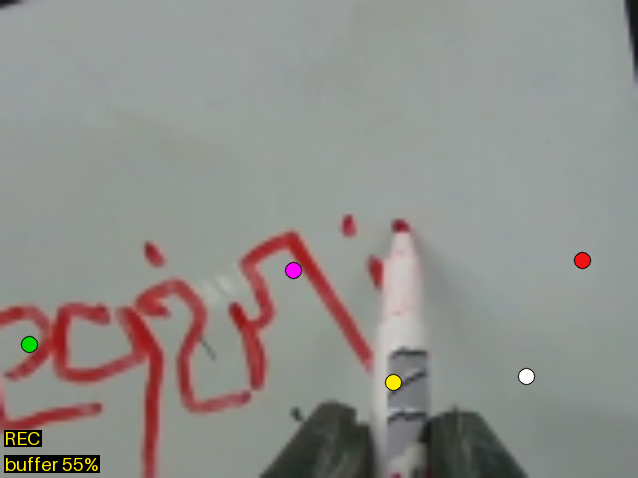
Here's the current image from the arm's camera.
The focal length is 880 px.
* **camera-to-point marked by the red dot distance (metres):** 0.186
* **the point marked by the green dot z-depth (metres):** 0.204
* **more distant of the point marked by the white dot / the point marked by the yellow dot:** point marked by the white dot
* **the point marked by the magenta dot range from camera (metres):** 0.192
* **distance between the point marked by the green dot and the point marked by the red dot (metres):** 0.125
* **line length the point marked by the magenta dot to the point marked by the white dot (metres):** 0.059
